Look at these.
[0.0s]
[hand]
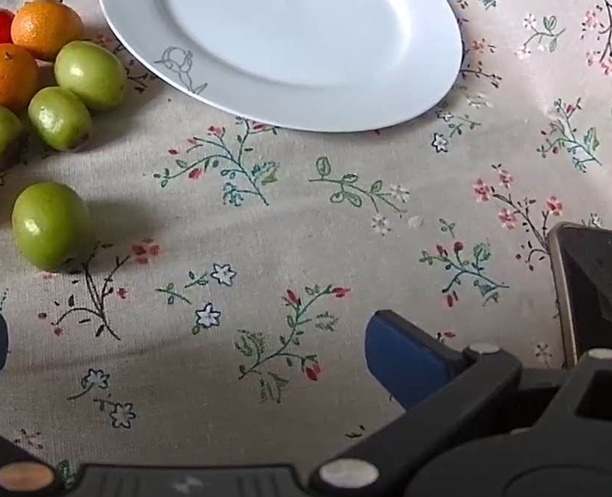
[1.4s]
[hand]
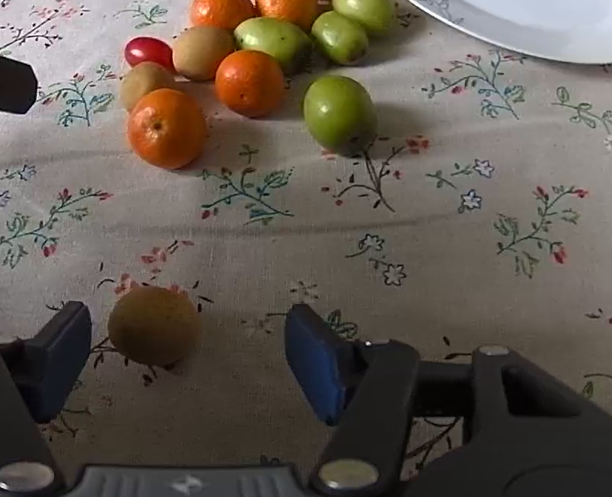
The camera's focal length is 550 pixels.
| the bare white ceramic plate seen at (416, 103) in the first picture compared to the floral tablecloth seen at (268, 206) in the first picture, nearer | the floral tablecloth |
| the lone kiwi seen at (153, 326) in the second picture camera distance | 5.7 inches |
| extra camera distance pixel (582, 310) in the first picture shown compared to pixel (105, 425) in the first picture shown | 2.4 inches |
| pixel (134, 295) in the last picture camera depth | 5.8 inches |
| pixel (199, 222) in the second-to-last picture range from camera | 8.2 inches |
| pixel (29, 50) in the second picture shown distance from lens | 10.8 inches |
